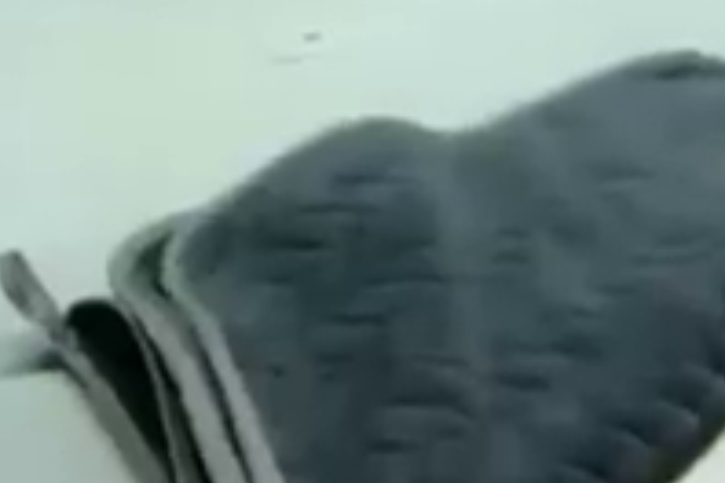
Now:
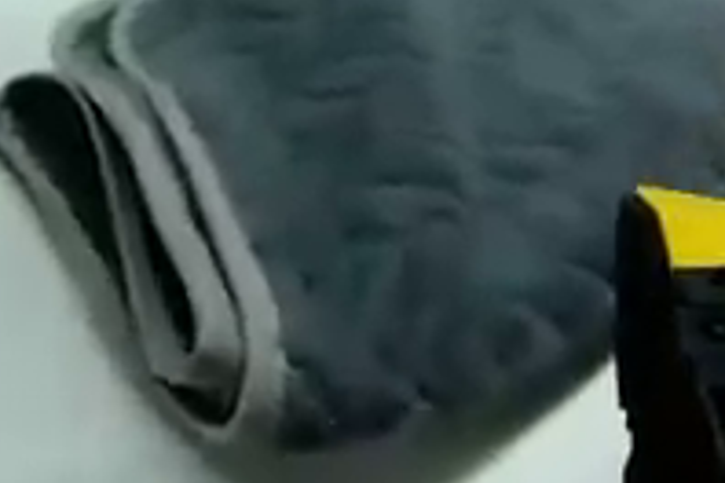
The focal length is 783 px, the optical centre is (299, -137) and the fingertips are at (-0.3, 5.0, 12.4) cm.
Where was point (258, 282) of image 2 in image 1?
out of view
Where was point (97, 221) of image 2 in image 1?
[155, 433]
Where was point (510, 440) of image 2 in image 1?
out of view
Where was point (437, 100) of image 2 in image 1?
[450, 323]
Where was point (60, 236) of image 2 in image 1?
[124, 443]
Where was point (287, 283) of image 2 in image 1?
out of view
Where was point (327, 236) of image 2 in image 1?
[346, 451]
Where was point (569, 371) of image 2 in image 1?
out of view
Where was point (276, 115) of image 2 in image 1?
[307, 339]
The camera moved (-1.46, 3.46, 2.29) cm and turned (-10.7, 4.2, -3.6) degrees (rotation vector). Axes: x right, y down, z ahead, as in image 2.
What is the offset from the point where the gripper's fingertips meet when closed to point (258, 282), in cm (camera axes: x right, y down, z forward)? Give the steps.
Same point in image 1: out of view, so can't triangulate
Depth ~ 13.1 cm
Right of the camera ~ -0.8 cm
Down from the camera ~ 7.8 cm
Offset = (right, down, depth) - fingertips = (-0.8, 7.8, 13.1) - (-0.3, 5.0, 12.4) = (-0.5, 2.8, 0.7) cm
Between the fingers? no
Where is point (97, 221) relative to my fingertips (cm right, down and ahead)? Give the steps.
Same point in image 1: (155, 433)
Lens distortion: too large to triangulate
Depth ~ 19.4 cm
Right of the camera ~ -5.6 cm
Down from the camera ~ 9.8 cm
Offset = (right, down, depth) - fingertips = (-5.6, 9.8, 19.4) - (-0.3, 5.0, 12.4) = (-5.3, 4.8, 7.0) cm
Between the fingers? no
